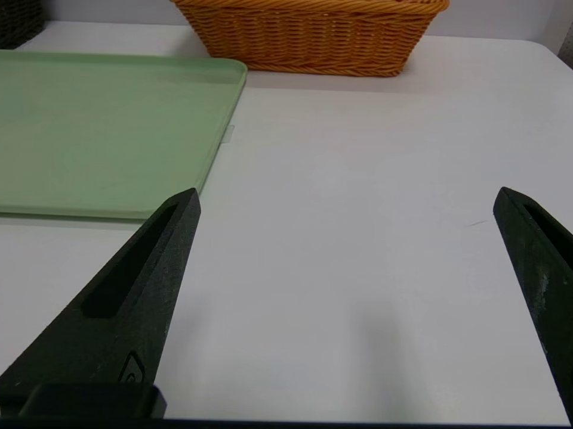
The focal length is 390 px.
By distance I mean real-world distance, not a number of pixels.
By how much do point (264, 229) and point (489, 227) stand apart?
157 millimetres

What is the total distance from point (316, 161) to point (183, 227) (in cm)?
22.6

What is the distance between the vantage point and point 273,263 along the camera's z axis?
0.795 feet

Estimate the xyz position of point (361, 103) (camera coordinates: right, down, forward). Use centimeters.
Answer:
(7.8, -11.6, 39.9)

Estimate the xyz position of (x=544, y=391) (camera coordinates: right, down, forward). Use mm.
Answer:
(125, 86, 178)

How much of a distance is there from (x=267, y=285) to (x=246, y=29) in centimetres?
30.3

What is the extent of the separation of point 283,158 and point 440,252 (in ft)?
0.489

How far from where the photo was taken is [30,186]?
0.984ft

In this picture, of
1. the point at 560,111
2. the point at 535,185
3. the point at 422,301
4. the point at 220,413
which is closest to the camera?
the point at 220,413

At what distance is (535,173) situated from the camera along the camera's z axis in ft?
1.004

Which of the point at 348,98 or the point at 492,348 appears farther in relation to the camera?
the point at 348,98

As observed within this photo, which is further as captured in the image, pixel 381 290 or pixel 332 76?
pixel 332 76

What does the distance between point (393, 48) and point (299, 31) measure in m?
0.103

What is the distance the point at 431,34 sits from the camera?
0.557 m

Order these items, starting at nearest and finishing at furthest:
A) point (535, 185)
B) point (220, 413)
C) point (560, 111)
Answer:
point (220, 413), point (535, 185), point (560, 111)

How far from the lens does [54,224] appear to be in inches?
10.68

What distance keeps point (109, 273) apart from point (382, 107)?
0.358 meters

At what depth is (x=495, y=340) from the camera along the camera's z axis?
7.82 inches

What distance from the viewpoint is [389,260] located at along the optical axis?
0.241m

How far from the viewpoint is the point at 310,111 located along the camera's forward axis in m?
0.386

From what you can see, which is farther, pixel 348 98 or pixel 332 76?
pixel 332 76

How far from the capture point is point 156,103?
0.395 metres

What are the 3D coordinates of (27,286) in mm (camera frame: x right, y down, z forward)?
(-150, 42, 234)
